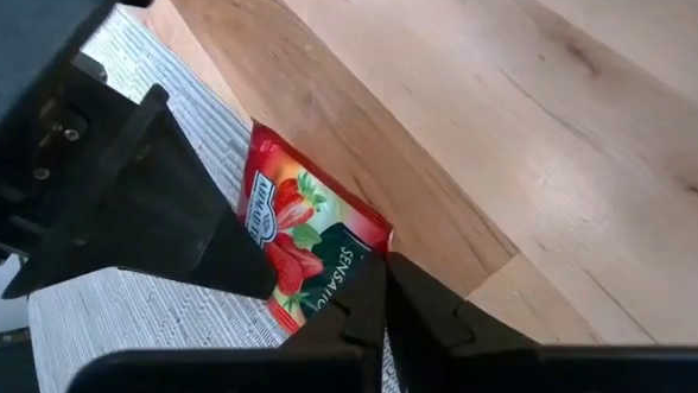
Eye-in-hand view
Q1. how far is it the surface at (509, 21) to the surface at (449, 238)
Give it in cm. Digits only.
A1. 5.8

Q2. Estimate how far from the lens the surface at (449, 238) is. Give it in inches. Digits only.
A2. 4.2

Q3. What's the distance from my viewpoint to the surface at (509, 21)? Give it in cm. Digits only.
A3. 9.7

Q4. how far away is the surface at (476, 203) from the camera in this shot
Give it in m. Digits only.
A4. 0.102

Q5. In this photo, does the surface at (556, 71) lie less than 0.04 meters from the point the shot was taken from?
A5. no

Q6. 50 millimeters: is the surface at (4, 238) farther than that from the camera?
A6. yes

